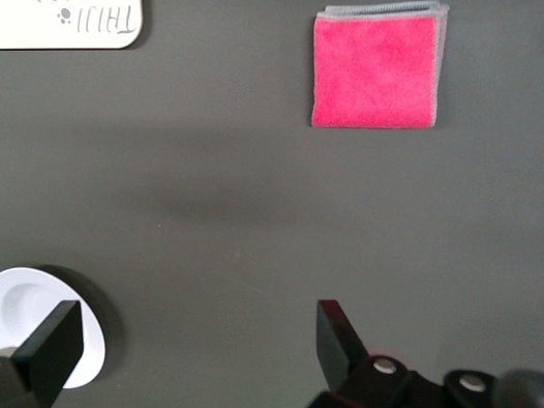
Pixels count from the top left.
To place the plate at <21, 295> at the pink cloth at <376, 52>, the robot would have to move it horizontally to the right in the image.
toward the pink cloth at <376, 52>, the camera-relative depth direction for the plate at <21, 295>: closer
Vertical direction of the plate at <21, 295> from the pink cloth at <376, 52> in the frame: down
